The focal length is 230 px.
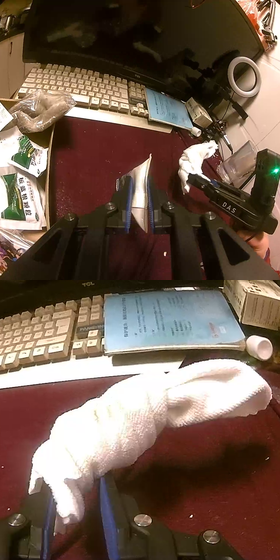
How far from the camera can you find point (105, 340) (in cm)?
26.4

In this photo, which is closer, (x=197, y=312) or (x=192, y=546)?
(x=192, y=546)

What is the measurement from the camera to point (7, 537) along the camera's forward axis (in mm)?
60

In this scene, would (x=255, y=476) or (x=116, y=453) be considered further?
(x=255, y=476)

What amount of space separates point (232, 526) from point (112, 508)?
0.110 meters

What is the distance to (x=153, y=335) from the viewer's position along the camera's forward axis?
25.9 cm

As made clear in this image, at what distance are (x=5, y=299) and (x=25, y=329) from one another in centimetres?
8.4

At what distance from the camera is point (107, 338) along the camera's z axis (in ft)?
0.869

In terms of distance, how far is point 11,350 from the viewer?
290mm

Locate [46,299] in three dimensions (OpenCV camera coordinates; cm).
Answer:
(-14.5, -20.3, 32.0)

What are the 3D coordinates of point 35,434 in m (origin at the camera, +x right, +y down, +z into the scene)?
(-0.108, 0.016, 0.219)

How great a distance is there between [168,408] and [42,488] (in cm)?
7.5

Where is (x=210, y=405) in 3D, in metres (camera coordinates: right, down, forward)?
(0.039, -0.007, 0.123)

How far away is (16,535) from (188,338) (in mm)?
255

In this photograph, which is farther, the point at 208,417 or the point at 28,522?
the point at 208,417

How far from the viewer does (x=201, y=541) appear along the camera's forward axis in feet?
0.244

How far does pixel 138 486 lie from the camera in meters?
0.177

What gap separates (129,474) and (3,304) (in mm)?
359

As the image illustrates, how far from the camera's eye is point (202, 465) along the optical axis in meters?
0.184

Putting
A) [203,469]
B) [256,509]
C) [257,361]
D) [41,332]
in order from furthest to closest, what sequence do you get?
[41,332], [257,361], [203,469], [256,509]

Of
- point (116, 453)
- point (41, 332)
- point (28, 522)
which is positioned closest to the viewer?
point (28, 522)

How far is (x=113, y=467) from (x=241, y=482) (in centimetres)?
11.5

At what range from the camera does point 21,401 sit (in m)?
0.257
